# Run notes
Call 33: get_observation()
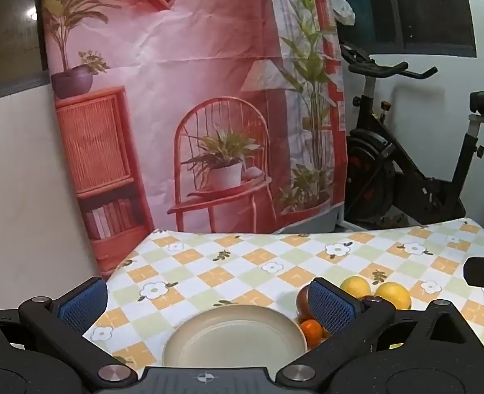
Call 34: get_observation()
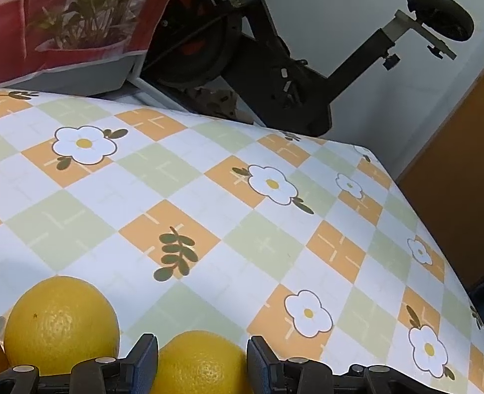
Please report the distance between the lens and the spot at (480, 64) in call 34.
About 103.9 centimeters.
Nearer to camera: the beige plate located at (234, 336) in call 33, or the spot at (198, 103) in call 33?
The beige plate located at (234, 336) in call 33.
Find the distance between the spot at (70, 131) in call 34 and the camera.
About 30.3 centimeters.
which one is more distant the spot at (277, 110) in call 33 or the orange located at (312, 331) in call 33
The spot at (277, 110) in call 33.
